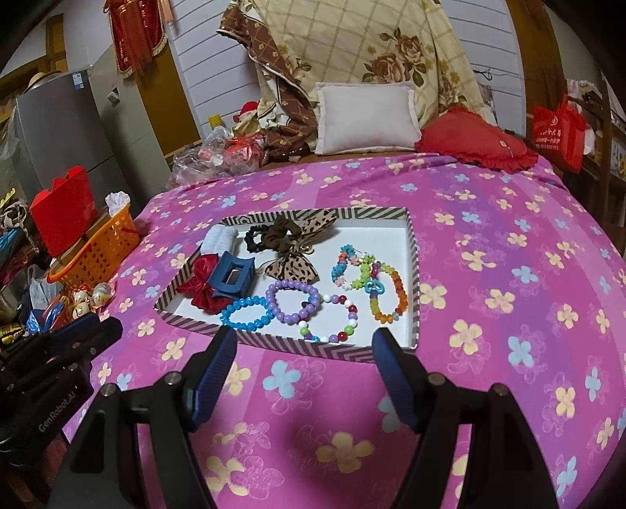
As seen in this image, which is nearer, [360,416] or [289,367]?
[360,416]

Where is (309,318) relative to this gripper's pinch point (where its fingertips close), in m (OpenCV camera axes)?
(0.007, 0.020, 0.134)

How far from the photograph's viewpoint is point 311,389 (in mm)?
203

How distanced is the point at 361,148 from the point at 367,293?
694mm

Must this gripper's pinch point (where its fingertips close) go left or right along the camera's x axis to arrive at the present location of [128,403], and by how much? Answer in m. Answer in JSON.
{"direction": "left", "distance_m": 0.065}

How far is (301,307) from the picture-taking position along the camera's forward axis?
279mm

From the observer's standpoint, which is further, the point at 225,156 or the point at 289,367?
the point at 225,156

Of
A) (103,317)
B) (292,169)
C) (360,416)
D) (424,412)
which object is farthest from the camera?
(292,169)

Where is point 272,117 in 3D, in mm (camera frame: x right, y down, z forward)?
(-123, -630, 859)

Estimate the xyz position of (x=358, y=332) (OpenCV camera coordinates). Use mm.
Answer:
(58, 66, 235)

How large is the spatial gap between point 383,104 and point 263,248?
0.79 metres

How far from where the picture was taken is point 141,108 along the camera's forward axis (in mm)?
1035

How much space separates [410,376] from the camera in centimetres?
7.6

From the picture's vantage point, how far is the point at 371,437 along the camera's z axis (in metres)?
0.15

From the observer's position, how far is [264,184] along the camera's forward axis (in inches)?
24.47

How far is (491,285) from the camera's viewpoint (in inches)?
8.88

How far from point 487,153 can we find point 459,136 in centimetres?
11.0

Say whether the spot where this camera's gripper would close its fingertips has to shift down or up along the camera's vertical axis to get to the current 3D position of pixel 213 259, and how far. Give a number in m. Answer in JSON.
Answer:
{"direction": "up", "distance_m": 0.049}

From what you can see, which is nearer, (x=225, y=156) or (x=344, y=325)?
(x=344, y=325)

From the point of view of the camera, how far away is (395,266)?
28.9cm

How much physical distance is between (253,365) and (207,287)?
0.14 meters

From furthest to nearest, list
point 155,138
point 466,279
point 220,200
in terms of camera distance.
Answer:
point 155,138 → point 220,200 → point 466,279

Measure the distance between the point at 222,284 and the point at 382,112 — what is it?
843 millimetres

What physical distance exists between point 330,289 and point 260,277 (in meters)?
0.10

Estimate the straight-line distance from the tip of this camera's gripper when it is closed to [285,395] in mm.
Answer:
113

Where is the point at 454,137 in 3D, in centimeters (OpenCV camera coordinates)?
(45.6, -39.1, 53.0)

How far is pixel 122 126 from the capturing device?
1.14m
